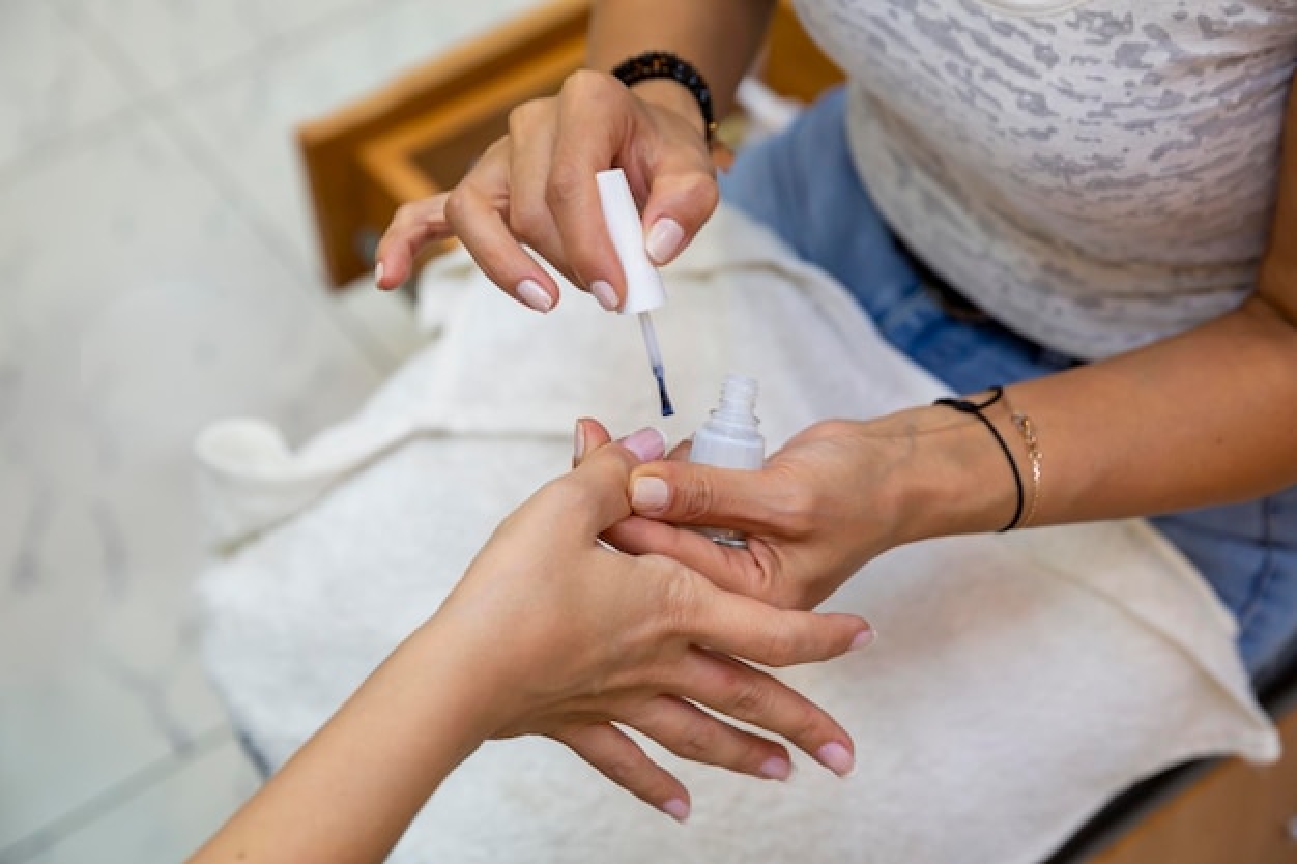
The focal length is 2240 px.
Query: How distant is the nail polish bottle at <730, 442> from the black cord bracelet at <997, 440>? Report lengths in centimetres. Just the number.
Result: 10.6
Query: the depth at the black cord bracelet at <997, 440>? Report lengths in centimetres. Just the number.
Result: 75.5
Query: Give me the depth of the nail polish bottle at <730, 442>. Report lengths in centimetres. Just the number.
Result: 70.2
Query: From the camera, how far is the surface at <1273, 311>? Report lengths in centimetres. Just the number.
Result: 76.3
Query: is the nail polish brush at <635, 268> closer than 200 cm to the camera
(yes/no)
Result: yes
Query: For this image, determine the depth of the surface at <1252, 626>. Report lengths in centimetres. Just the number.
Result: 82.8
Query: What is the depth value of the surface at <796, 734>? Report lengths in centimetres. Just the number.
Result: 70.9
Query: How much distance lies between the nail polish brush at <635, 268> and the surface at <943, 620>, point to point? Report lengths in centimetres. Just the number.
Result: 19.0
